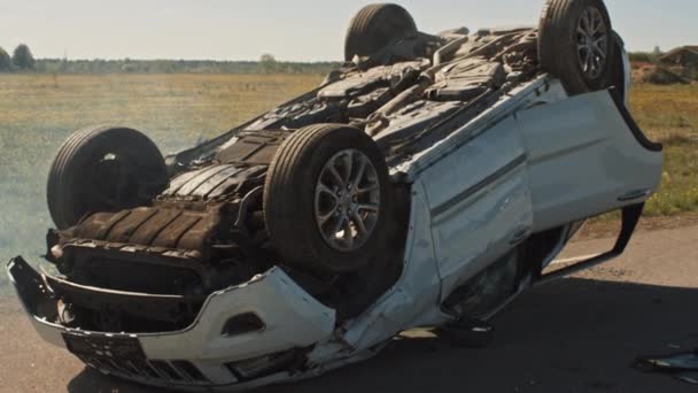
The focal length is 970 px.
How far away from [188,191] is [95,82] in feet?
213

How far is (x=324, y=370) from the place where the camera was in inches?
203

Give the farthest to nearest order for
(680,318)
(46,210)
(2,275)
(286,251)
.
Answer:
(46,210)
(2,275)
(680,318)
(286,251)

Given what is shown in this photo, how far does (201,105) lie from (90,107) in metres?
4.98

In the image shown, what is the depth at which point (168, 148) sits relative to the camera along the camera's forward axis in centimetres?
1755

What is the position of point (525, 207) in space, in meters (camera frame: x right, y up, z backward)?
(1.10, -0.07, -6.04)

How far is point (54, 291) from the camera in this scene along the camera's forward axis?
5348mm

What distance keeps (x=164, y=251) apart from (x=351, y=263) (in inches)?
37.2

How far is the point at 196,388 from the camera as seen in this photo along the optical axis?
16.5 feet

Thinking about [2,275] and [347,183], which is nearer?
[347,183]

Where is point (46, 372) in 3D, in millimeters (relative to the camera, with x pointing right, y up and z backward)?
(-1753, -1021, -5617)

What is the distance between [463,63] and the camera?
22.7 feet

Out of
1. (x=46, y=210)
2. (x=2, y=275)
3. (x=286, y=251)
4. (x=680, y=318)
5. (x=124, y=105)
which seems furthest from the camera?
(x=124, y=105)

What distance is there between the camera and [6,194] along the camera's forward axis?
1261 cm

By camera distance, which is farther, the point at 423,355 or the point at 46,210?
the point at 46,210

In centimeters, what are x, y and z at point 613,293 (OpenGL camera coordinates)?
(208, -76, -760)

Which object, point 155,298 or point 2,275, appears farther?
point 2,275

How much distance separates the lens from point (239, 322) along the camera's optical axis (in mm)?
4691

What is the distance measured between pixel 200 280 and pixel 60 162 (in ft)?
5.19

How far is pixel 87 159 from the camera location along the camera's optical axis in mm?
5922

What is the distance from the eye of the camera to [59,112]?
3516 centimetres

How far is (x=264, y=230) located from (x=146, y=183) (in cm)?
138

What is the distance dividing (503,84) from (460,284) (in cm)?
148
